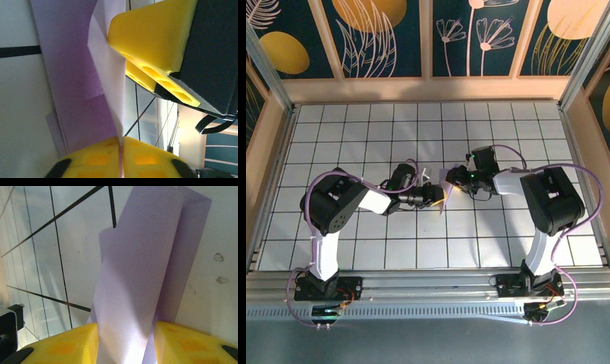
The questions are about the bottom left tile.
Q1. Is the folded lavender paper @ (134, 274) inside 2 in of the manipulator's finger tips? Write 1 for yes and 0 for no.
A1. 1

